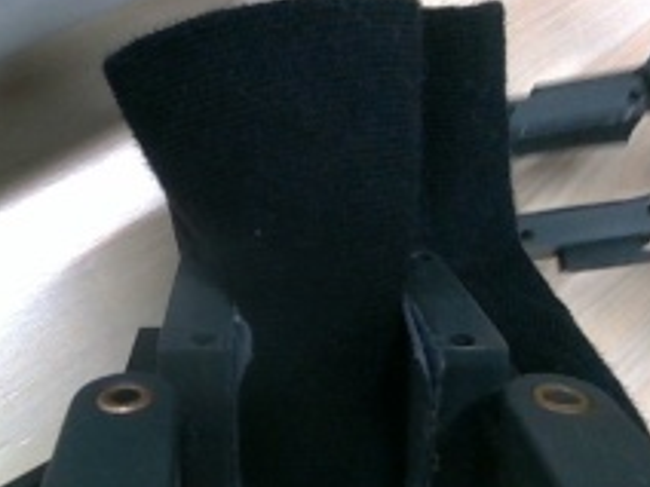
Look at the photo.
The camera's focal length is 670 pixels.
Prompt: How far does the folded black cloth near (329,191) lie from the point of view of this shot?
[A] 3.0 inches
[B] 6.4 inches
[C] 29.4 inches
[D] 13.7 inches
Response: [A]

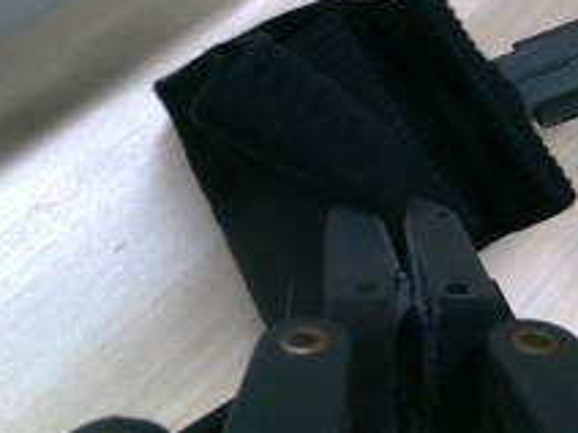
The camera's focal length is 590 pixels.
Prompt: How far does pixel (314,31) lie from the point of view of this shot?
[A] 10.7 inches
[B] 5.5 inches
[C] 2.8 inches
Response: [B]

